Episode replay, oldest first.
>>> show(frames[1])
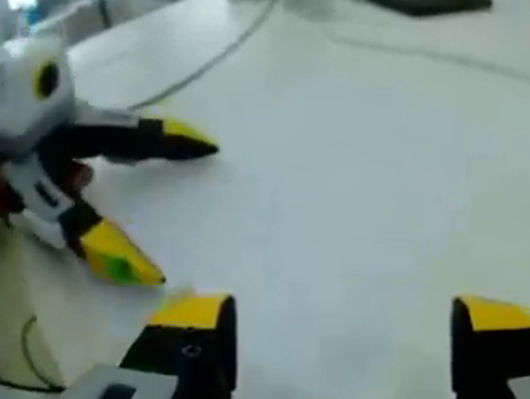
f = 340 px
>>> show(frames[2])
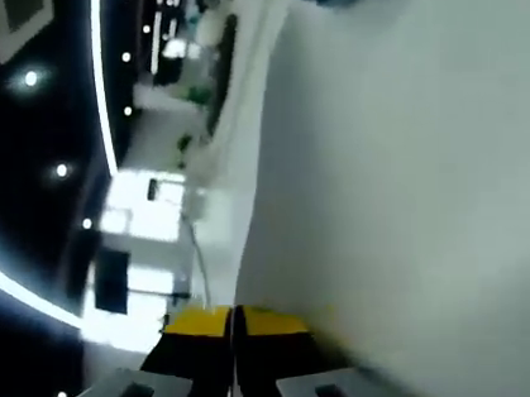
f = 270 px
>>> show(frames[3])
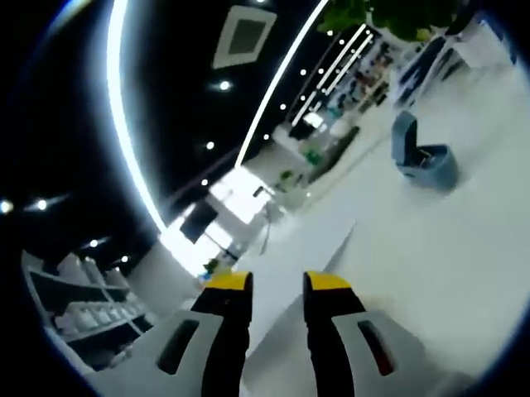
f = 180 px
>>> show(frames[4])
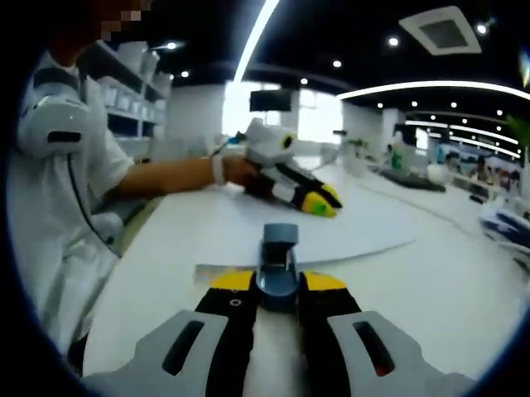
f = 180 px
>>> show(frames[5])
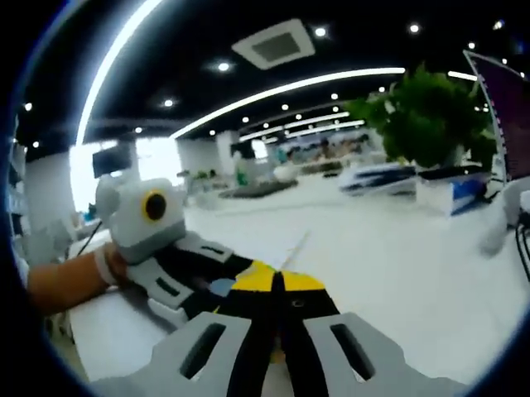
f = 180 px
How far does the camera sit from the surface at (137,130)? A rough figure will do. It's 3.37 m away.
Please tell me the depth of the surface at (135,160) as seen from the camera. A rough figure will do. About 3.44 m.
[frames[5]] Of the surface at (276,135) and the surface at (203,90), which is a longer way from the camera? The surface at (276,135) is the farther one.
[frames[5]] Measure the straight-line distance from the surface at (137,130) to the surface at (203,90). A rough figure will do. Best guess: 2.19 m.
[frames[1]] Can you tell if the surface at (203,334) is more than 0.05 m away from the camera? Yes.
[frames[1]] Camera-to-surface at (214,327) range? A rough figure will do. The depth is 0.09 m.
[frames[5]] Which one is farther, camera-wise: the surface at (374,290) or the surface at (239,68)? My answer is the surface at (239,68).
